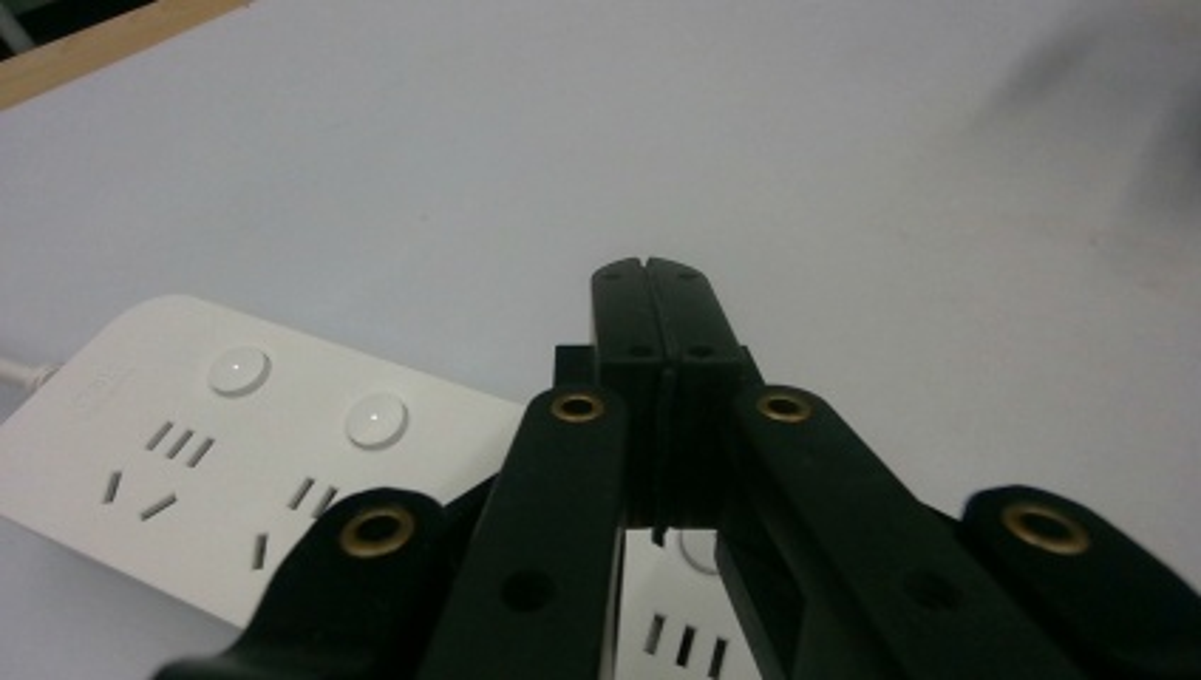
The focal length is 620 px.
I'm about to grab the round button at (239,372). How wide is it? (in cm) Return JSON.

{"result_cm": 1.5}

